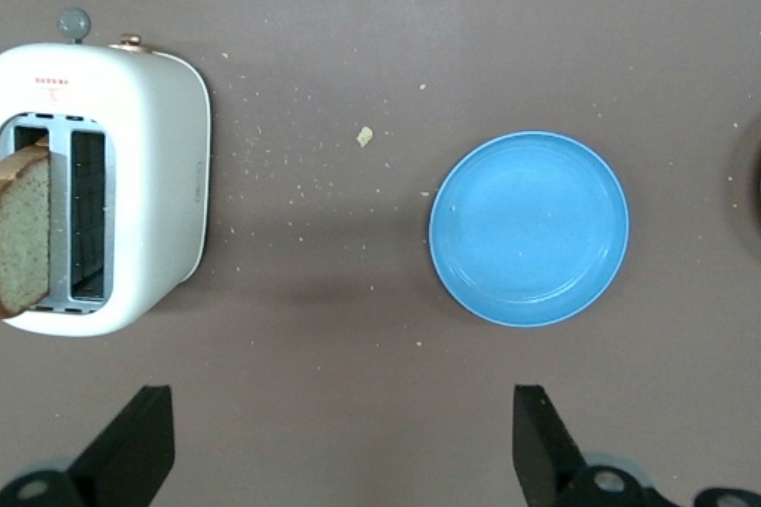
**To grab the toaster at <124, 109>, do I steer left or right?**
Left.

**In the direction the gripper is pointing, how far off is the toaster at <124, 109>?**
259 millimeters.

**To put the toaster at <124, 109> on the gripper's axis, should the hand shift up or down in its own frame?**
Up.

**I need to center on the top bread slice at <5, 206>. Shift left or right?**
Left.

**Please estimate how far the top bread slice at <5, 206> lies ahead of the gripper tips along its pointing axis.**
206 millimeters.

